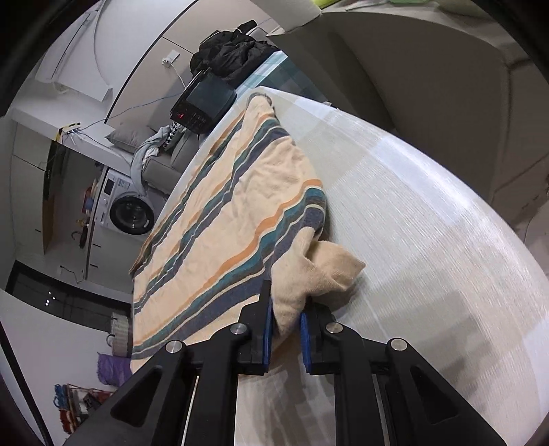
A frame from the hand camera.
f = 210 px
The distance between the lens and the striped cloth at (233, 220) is 8.6 in.
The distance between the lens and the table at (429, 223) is 3.9 in.
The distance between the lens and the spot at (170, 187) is 63.1 in.
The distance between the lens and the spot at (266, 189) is 7.5 in.
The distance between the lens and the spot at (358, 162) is 5.7 in.
